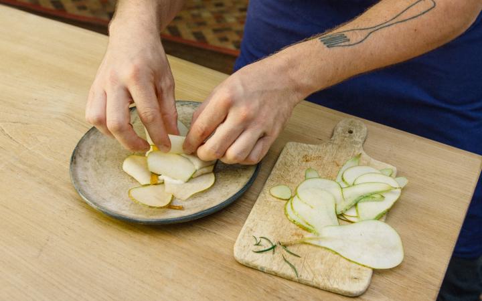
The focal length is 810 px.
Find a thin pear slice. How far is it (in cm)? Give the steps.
Location: (363, 243)
Edges: (306, 237), (403, 251)
Size in the image = √((403 − 306)² + (251 − 237)²) = 98 px
Physical size ≈ 13.1 cm
Depth = focal length × physical size ÷ size in the image = 810 × 13.1 ÷ 98 = 108.3 cm
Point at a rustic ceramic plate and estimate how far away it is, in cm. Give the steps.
Location: (116, 182)
Edges: (70, 169), (244, 190)
Size in the image = √((244 − 70)² + (190 − 169)²) = 175 px
Physical size ≈ 25.2 cm
Depth = focal length × physical size ÷ size in the image = 810 × 25.2 ÷ 175 = 116.6 cm
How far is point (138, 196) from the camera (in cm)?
112.8
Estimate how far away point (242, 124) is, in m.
1.154
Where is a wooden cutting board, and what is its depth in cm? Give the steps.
Location: (284, 230)
Edges: (290, 278), (341, 120)
Size in the image = √((341 − 290)² + (278 − 120)²) = 166 px
Physical size ≈ 22.7 cm
Depth = focal length × physical size ÷ size in the image = 810 × 22.7 ÷ 166 = 110.8 cm
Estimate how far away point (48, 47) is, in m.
1.491
